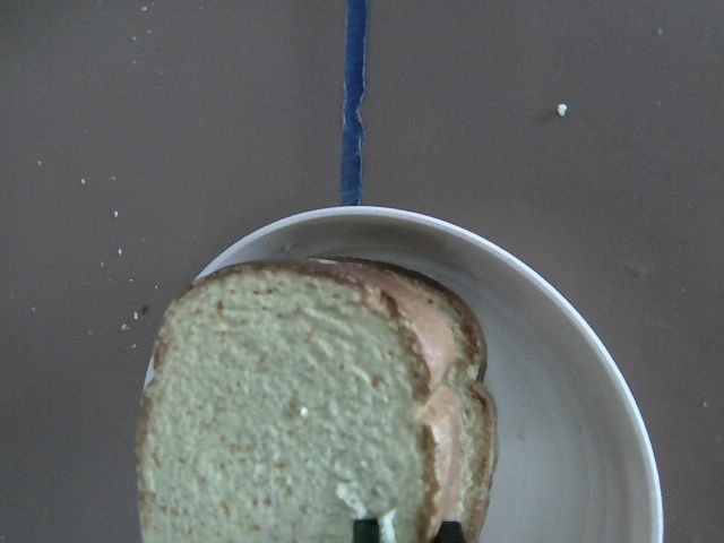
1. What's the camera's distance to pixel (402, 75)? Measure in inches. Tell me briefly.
Looks like 8.1 in.
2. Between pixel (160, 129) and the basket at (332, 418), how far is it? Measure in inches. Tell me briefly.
I can't tell, because I don't see any basket.
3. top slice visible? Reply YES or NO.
YES
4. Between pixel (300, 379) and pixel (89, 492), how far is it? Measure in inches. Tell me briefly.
Around 7.7 in, point to point.
